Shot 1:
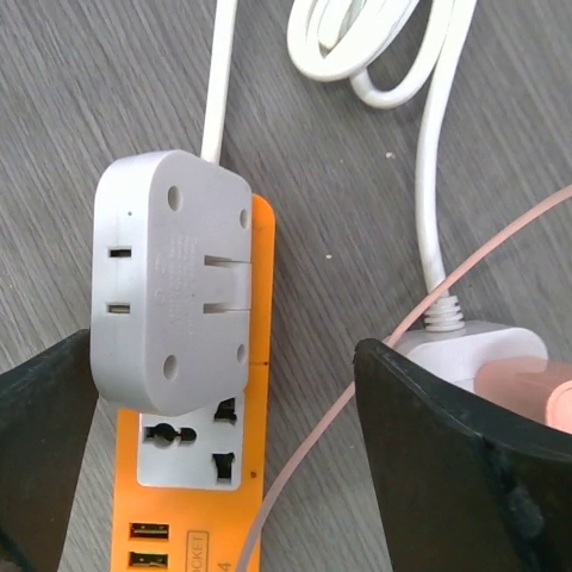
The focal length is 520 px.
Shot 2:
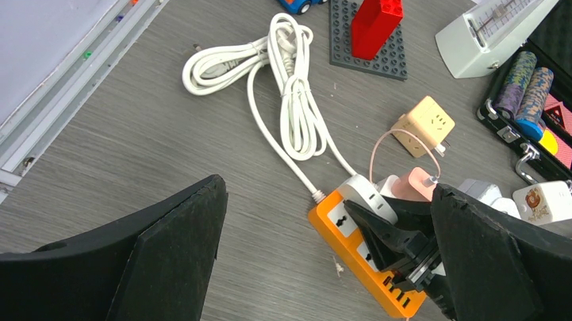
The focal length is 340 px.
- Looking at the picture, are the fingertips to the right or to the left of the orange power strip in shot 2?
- left
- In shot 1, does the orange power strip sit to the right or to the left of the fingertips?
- left
